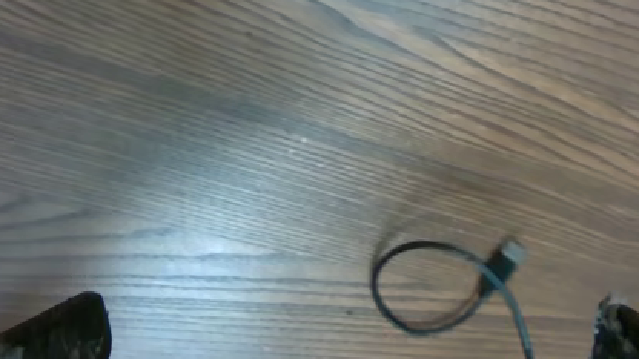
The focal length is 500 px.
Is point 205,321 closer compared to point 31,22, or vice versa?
point 31,22

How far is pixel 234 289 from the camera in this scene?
343 millimetres

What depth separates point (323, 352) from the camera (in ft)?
1.231

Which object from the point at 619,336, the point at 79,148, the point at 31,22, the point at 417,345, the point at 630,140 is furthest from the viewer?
the point at 417,345

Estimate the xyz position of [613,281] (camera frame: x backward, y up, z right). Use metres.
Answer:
(-0.376, -0.080, 0.230)

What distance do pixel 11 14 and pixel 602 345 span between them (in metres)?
0.289

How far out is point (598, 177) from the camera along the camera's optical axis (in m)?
0.333

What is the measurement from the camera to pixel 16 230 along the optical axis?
1.017 feet

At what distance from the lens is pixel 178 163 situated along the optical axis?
0.300 metres

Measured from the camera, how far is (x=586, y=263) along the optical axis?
14.38 inches

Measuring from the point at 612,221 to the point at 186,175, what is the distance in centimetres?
29.8

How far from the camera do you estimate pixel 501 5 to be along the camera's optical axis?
0.275m

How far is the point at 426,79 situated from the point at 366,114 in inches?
1.63

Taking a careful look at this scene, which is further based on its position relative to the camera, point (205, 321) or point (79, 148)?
point (205, 321)

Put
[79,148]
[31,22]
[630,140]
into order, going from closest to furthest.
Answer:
[31,22], [79,148], [630,140]

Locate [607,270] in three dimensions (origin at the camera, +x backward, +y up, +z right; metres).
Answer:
(-0.371, -0.071, 0.222)

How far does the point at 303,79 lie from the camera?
0.933ft

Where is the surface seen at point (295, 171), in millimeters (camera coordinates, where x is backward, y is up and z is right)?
(-309, 6, -14)

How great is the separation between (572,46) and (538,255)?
0.153 meters

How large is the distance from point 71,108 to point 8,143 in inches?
1.61

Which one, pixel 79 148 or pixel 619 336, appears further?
pixel 79 148

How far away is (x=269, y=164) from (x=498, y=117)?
0.146m

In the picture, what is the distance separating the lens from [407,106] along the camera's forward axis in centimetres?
29.7
